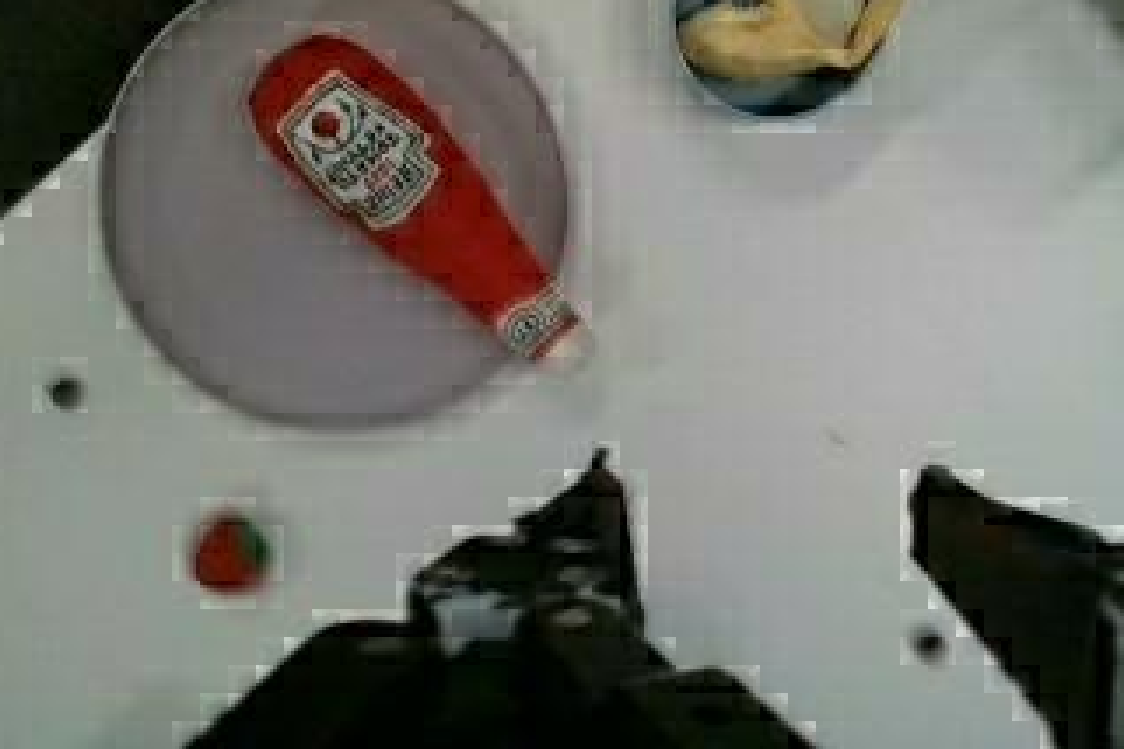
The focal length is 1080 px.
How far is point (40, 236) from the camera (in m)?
0.573
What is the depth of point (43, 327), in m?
0.572
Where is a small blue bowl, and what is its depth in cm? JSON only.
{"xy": [793, 96], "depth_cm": 58.2}
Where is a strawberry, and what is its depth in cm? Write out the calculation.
Position in the image: (229, 551)
Endpoints: (190, 553), (271, 553)
Span in the image = 271 − 190 = 81 px
True span ≈ 4.2 cm
Distance from the camera = focal length × true span / span in the image = 1080 × 4.2 / 81 = 56.0 cm
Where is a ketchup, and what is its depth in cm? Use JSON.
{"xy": [411, 201], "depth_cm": 53.7}
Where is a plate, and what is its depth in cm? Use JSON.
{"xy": [211, 285], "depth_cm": 57.3}
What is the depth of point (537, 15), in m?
0.579
